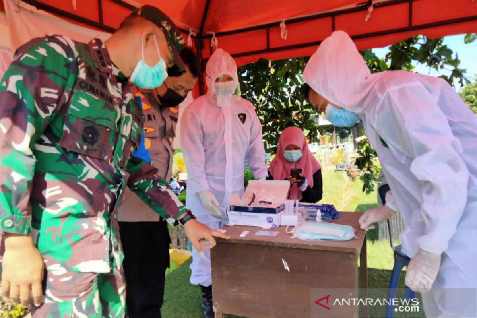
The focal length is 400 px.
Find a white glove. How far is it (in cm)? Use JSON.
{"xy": [422, 270], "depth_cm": 110.1}
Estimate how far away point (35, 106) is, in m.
0.876
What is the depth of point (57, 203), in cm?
92.8
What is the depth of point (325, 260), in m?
1.319
